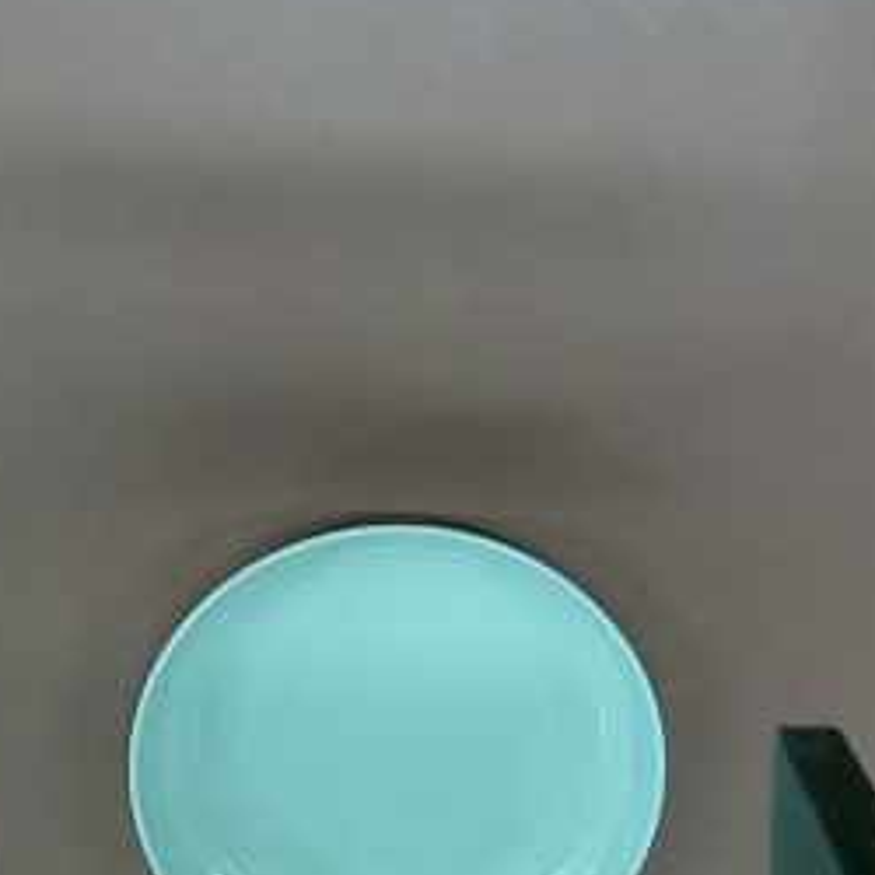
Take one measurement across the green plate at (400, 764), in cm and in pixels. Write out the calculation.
Physical size ≈ 19.7 cm
Edge pixels: (131, 768), (663, 768)
Size in pixels = 663 - 131 = 532 px
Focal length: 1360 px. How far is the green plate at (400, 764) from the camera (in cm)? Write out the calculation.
Distance = focal length · physical size / size in pixels = 1360 · 19.7 / 532 = 50.4 cm
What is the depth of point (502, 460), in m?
0.506
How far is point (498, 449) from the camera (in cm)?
50.5
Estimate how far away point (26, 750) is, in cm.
52.1
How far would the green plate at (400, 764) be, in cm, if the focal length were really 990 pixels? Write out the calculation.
Distance = focal length · physical size / size in pixels = 990 · 19.7 / 532 = 36.7 cm
